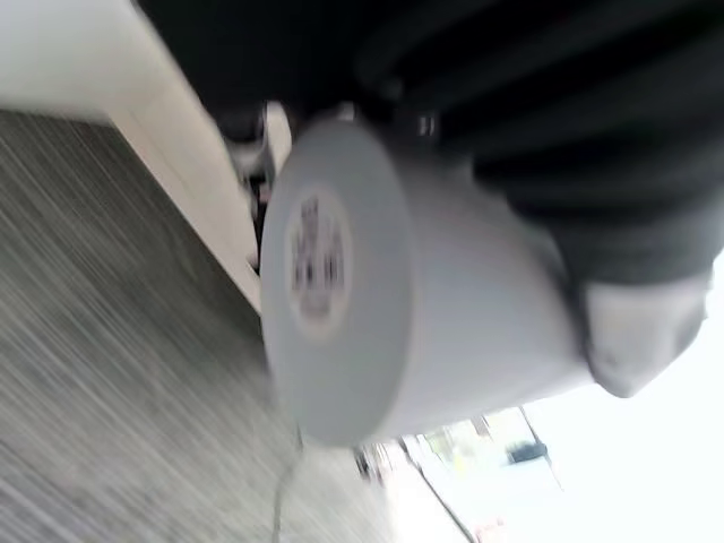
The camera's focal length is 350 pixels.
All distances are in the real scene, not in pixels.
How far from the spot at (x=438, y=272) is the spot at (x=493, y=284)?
About 14 mm.
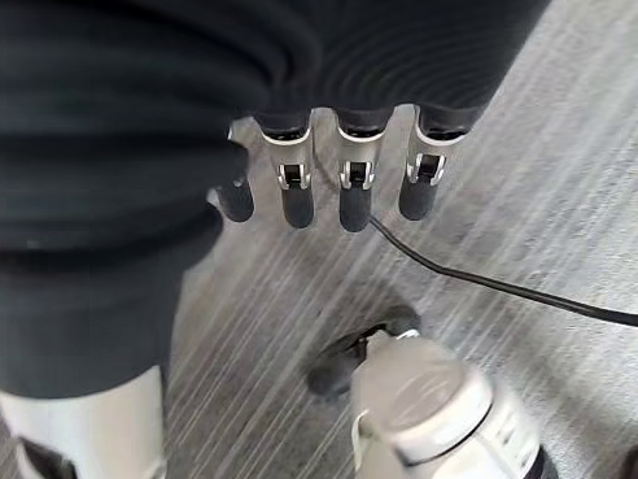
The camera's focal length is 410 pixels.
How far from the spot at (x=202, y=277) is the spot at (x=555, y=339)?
About 493 mm.
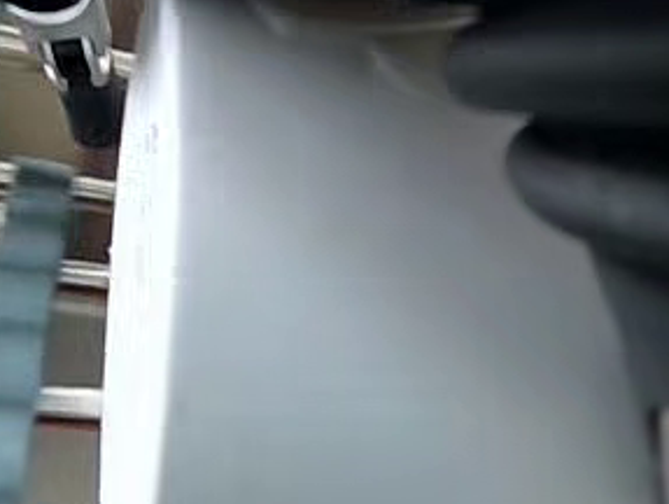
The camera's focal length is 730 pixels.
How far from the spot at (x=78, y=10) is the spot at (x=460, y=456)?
About 107 mm.
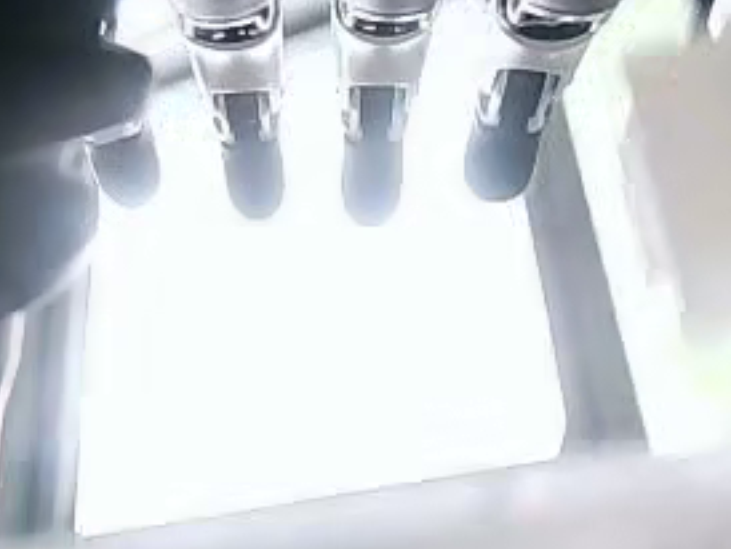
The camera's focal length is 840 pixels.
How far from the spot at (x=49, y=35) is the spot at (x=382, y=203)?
About 128 mm.
